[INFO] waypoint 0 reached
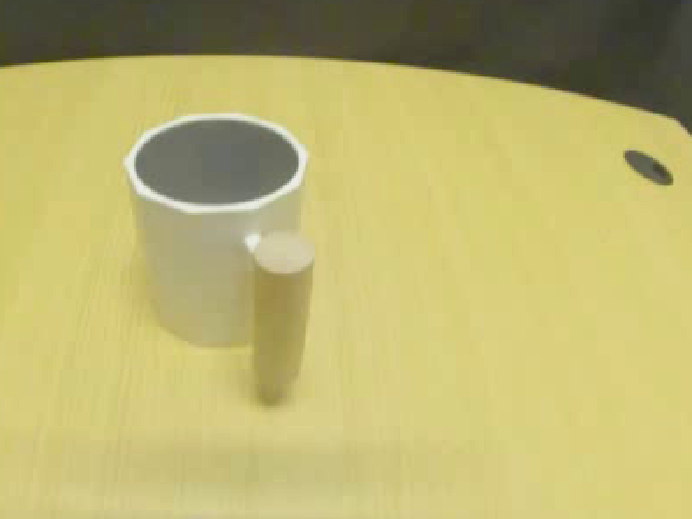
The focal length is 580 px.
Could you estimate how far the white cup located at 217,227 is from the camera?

8.8 in

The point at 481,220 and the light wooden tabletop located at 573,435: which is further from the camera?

The point at 481,220

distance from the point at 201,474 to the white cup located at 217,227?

4.8 in

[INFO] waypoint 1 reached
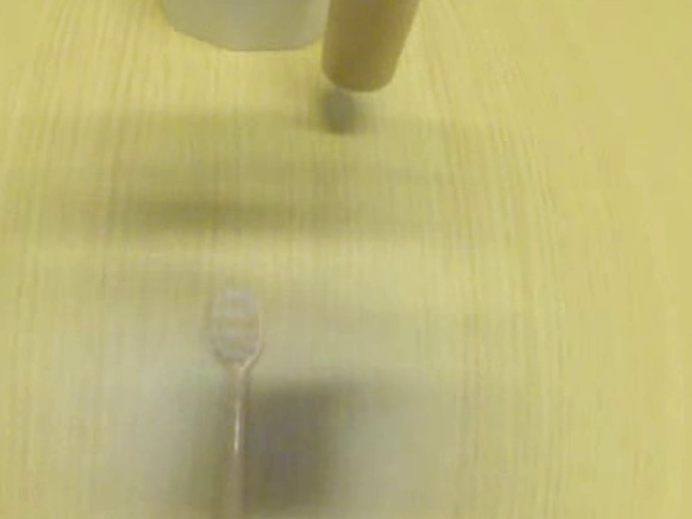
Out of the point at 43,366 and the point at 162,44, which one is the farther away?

The point at 162,44

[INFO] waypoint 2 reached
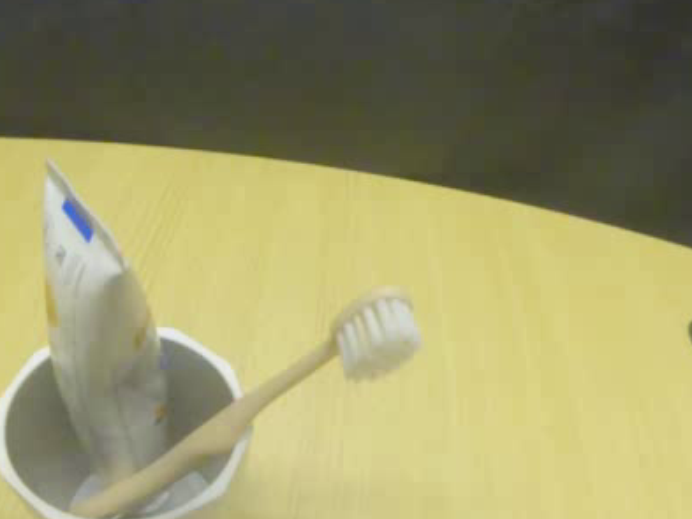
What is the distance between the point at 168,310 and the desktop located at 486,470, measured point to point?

8.1 in

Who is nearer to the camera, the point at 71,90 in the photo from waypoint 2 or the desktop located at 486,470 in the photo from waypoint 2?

The desktop located at 486,470 in the photo from waypoint 2

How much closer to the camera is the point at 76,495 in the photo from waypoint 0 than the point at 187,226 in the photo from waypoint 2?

7.0 in

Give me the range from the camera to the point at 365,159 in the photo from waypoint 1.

7.0 in

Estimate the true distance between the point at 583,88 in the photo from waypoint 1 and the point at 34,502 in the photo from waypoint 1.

10.2 in

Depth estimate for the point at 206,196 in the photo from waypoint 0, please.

11.6 in

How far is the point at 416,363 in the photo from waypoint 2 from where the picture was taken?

12.5 in

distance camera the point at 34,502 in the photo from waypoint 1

4.8 in

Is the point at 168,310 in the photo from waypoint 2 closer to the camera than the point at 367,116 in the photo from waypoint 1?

No

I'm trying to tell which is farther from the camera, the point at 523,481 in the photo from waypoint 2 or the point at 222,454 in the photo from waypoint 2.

The point at 523,481 in the photo from waypoint 2

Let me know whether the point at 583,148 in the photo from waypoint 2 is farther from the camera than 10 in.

Yes

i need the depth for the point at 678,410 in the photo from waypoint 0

11.7 in

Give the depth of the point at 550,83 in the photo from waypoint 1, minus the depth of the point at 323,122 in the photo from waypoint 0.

-10.0 in

